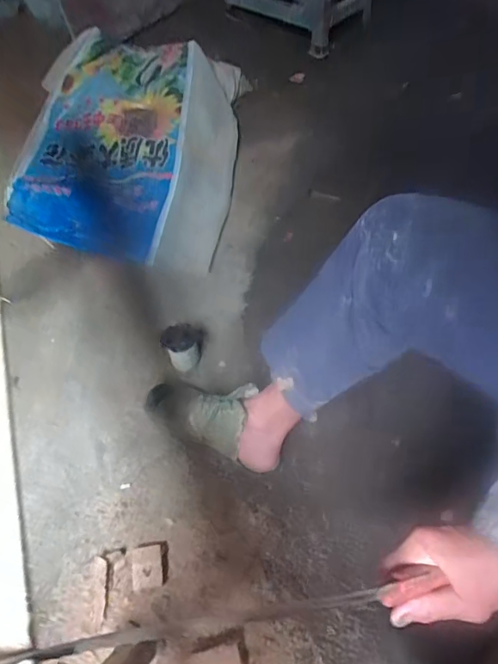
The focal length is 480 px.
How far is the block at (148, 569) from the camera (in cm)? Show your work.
Edges: (148, 543), (148, 589)
Physical size ~ 7.0 cm
Apparent size = 589 - 543 = 46 px
Distance = focal length * physical size / apparent size = 480 * 7.0 / 46 = 73.0 cm
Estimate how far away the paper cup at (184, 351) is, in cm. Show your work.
Edges: (182, 323), (182, 373)
Physical size ~ 9.2 cm
Apparent size = 373 - 323 = 50 px
Distance = focal length * physical size / apparent size = 480 * 9.2 / 50 = 88.3 cm
